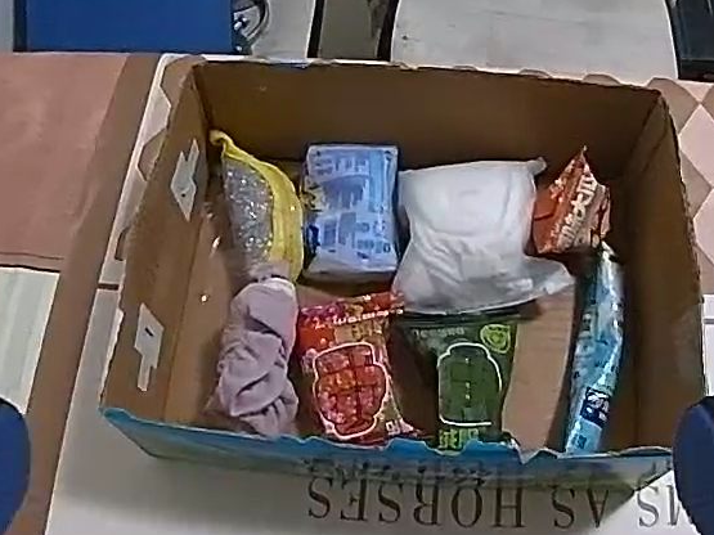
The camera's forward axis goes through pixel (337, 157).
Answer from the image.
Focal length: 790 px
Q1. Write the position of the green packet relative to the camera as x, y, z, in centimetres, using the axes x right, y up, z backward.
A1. (7.9, -13.3, -46.6)

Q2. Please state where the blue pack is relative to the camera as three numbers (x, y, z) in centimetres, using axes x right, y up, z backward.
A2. (0.4, -3.4, -54.5)

